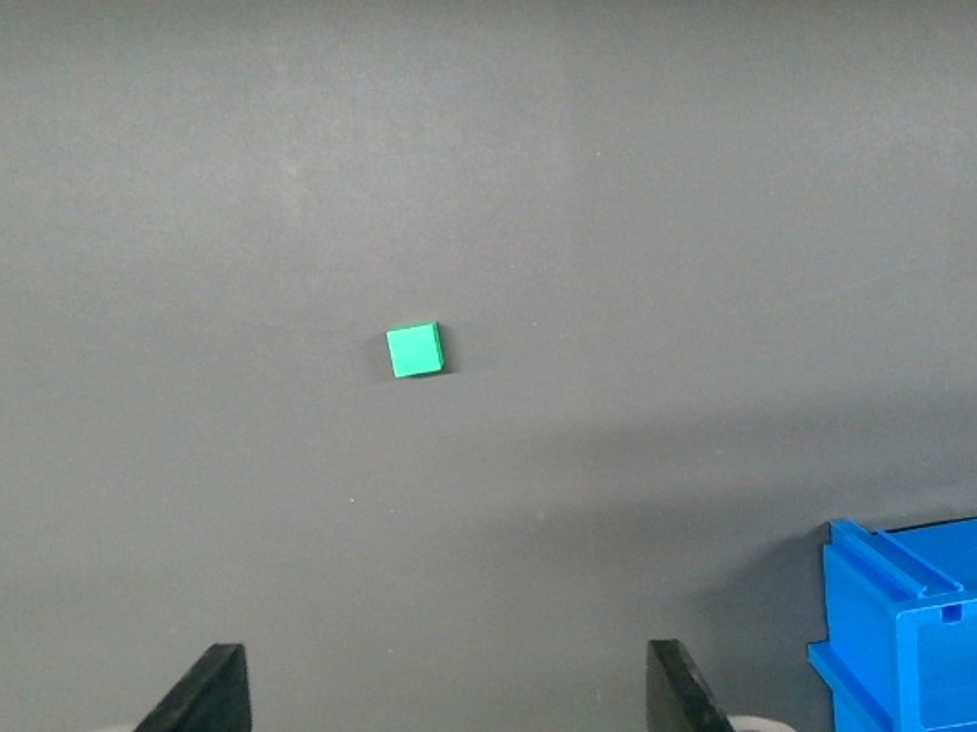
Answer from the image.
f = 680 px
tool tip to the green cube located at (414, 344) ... 15 inches.
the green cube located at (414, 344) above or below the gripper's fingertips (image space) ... Above.
